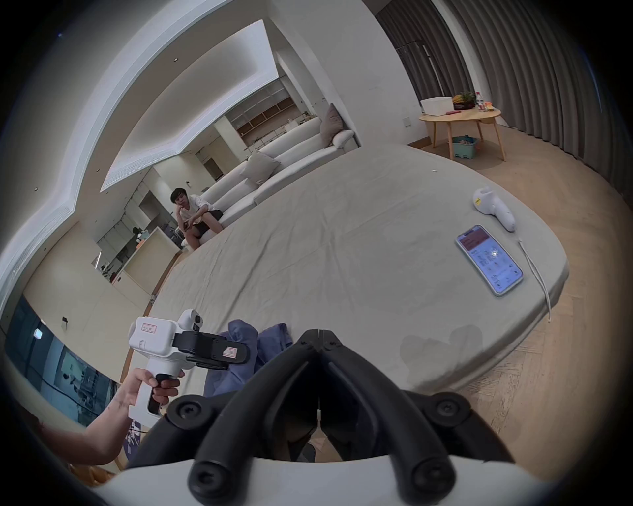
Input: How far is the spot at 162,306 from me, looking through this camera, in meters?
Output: 0.925 meters
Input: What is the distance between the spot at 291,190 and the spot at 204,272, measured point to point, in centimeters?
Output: 65.2 centimeters
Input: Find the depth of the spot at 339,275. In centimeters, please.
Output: 41.3 centimeters
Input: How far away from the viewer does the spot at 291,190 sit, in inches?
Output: 40.2 inches
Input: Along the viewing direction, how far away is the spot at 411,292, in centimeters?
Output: 30.2 centimeters
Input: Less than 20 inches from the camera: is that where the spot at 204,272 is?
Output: no
